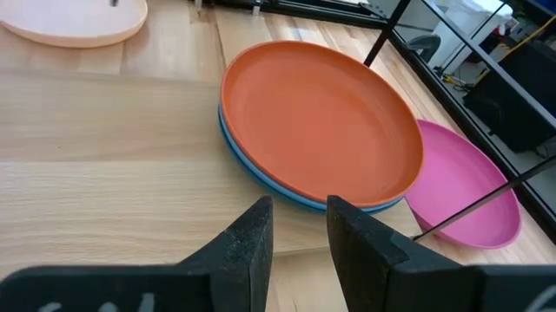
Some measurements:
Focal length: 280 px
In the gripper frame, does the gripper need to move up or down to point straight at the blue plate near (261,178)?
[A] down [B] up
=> A
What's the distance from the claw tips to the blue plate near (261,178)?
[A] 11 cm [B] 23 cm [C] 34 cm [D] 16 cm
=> A
